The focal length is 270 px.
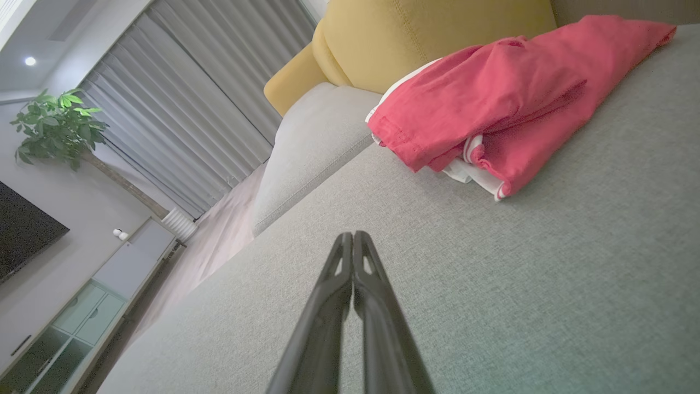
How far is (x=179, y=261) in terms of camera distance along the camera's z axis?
2.79 m

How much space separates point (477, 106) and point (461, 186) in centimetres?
6.7

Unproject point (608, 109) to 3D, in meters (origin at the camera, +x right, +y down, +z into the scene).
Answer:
(0.203, -0.086, 0.203)

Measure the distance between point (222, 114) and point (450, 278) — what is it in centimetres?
403.0

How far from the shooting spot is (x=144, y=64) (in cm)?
308.7

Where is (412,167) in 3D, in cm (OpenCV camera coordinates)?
(5.2, -4.4, 22.8)

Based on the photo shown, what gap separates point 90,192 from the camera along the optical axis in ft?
9.27

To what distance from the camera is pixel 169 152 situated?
11.866ft

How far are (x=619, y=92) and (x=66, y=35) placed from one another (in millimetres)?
4517

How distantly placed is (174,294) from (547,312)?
8.085 feet

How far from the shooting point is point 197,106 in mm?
3421

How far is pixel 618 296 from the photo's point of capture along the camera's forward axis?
0.13 metres

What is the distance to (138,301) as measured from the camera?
2625mm

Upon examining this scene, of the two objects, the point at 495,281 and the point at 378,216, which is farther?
the point at 378,216

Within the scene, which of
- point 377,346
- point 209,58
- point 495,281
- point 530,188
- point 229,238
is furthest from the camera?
point 209,58

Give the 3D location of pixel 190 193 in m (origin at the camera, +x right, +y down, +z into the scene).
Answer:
(-2.363, -0.378, 3.950)

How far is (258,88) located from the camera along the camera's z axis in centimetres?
347.1

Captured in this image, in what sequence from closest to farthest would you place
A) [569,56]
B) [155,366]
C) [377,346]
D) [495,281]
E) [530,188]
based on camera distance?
[377,346] → [495,281] → [530,188] → [569,56] → [155,366]

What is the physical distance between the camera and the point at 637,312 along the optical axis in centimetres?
12.4

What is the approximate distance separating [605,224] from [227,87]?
13.216ft

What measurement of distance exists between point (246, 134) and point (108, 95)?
5.370 ft

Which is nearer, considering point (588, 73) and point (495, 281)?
point (495, 281)

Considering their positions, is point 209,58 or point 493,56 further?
point 209,58
